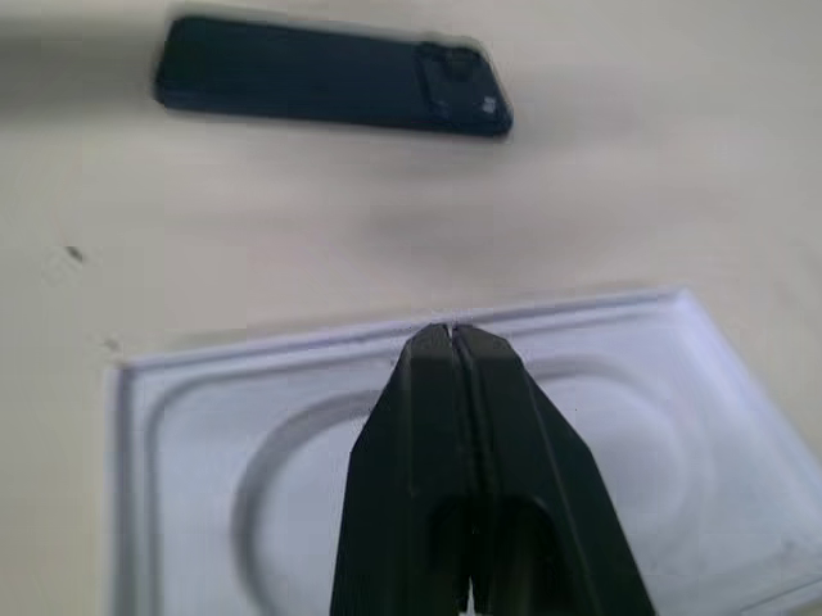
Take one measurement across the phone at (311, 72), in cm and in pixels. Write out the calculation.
Actual size ≈ 16.2 cm
Edges: (160, 60), (500, 89)
Size in the image = √((500 - 160)² + (89 - 60)²) = 341 px
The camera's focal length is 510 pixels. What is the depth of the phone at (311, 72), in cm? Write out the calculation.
Depth = focal length × actual size / size in the image = 510 × 16.2 / 341 = 24.2 cm
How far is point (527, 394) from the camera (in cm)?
7.1
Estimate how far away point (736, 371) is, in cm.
17.9
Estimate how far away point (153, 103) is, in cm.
22.2
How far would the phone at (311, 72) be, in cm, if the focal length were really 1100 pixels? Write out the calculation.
Depth = focal length × actual size / size in the image = 1100 × 16.2 / 341 = 52.3 cm
